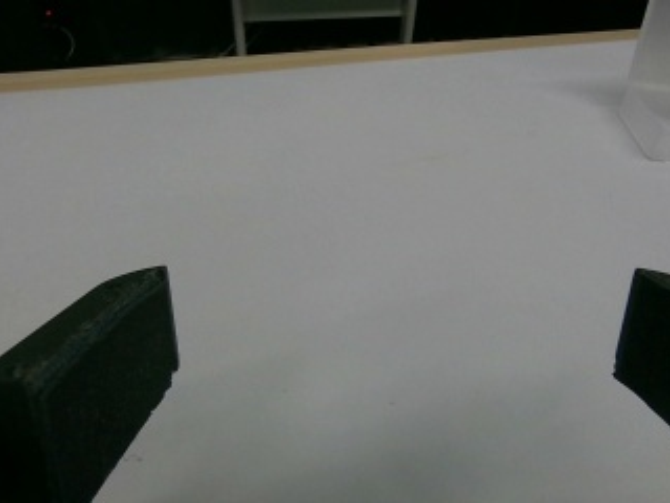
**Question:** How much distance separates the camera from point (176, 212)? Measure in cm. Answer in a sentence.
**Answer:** The camera is separated from point (176, 212) by 23.6 cm.

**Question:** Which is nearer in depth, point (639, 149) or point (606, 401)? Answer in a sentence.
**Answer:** Between point (606, 401) and point (639, 149), the nearer to the camera turns out to be point (606, 401).

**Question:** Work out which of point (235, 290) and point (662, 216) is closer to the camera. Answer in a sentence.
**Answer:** In this photo, of point (235, 290) and point (662, 216), the one closer to the camera is point (235, 290).

